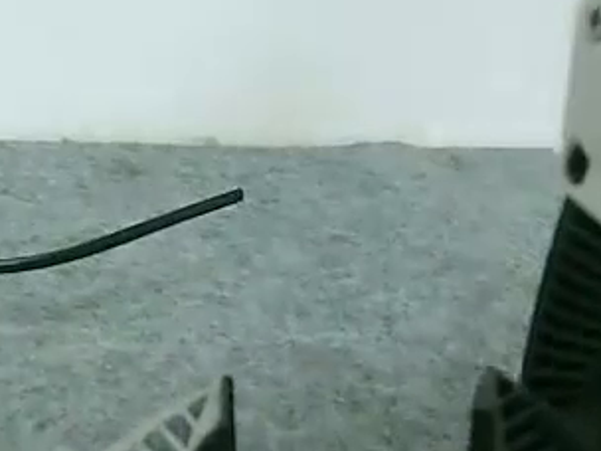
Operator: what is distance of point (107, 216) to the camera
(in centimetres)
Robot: 41.5 cm
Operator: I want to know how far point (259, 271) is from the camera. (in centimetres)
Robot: 40.3 cm
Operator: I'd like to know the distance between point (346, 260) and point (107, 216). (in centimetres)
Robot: 11.4 cm
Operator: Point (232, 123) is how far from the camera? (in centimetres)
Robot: 49.5 cm
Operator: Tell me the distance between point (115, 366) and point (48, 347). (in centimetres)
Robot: 2.6 cm
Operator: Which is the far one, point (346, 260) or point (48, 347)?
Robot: point (346, 260)
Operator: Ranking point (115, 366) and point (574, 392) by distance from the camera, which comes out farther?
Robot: point (115, 366)
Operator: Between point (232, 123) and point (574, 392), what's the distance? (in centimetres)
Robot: 37.0 cm
